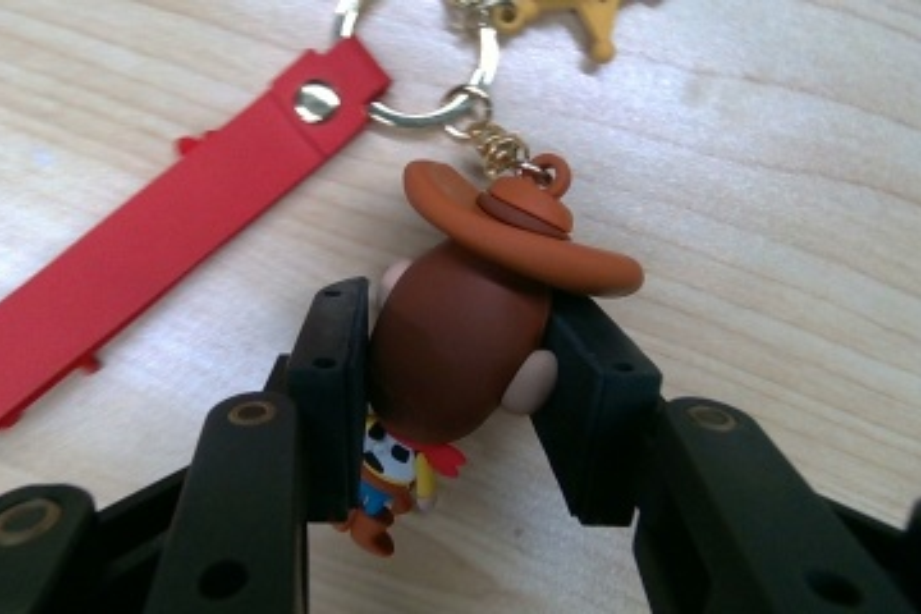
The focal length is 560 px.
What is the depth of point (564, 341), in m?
0.080
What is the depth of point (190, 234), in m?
0.103
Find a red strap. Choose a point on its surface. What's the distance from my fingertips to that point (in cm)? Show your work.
Where the fingertips would meet: pixel (447, 339), depth ≈ 11.2 cm
Red strap: pixel (37, 338), depth ≈ 10.3 cm
Forward = object depth − fingertip depth = 10.3 − 11.2 = -0.9 cm
Right of the fingertips ≈ -7.7 cm
Down from the fingertips ≈ 0.0 cm
Distance = √(forward² + right² + down²) = √((-0.9)² + (-7.7)² + 0.0²) = 7.8 cm
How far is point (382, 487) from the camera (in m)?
0.092
